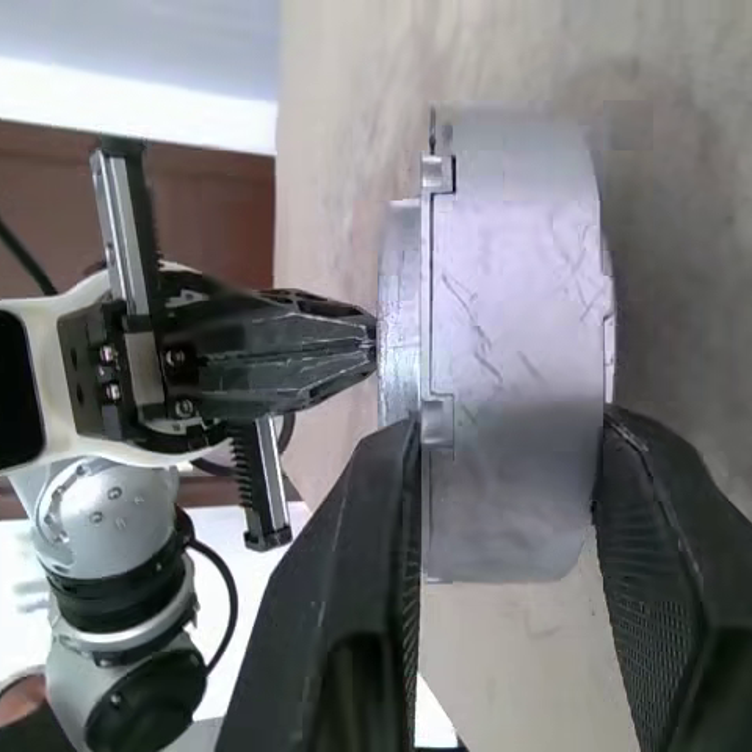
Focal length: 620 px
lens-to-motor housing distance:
8.5 cm
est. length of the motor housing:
7.9 cm
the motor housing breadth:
3.7 cm
